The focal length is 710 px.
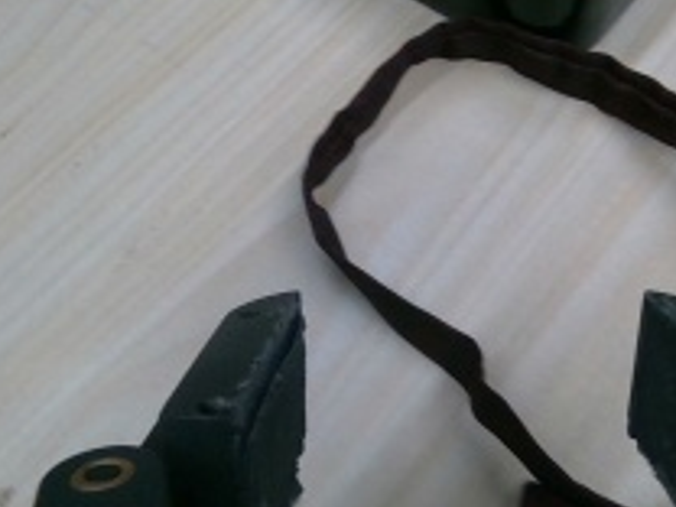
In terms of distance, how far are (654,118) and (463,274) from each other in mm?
65

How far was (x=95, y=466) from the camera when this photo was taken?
7.0 centimetres

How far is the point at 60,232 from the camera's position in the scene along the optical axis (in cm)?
19.6

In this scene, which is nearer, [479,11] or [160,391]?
[160,391]

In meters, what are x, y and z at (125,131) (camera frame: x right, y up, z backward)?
(-0.059, 0.034, -0.207)

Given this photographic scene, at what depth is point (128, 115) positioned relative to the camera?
0.688 feet

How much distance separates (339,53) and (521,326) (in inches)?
3.80

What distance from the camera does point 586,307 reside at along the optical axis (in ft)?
0.537

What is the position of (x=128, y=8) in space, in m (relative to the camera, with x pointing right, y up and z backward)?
(-0.063, 0.075, -0.227)

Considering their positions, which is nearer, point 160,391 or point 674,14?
point 160,391

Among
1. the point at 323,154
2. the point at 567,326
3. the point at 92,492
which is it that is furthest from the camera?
the point at 323,154

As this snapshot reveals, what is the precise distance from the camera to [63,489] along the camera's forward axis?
0.067m

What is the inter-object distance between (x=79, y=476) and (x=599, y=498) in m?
0.106

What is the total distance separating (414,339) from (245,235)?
0.174 ft

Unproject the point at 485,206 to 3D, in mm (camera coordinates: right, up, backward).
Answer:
(38, 12, -179)

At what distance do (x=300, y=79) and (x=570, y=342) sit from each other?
106 millimetres

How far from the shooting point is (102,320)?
0.183 meters

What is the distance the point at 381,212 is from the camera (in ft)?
0.601

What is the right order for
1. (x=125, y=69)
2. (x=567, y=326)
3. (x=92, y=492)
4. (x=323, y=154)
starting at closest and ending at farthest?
(x=92, y=492)
(x=567, y=326)
(x=323, y=154)
(x=125, y=69)

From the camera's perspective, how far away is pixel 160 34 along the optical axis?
0.220m

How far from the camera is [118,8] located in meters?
0.227

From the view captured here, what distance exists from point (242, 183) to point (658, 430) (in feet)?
0.431
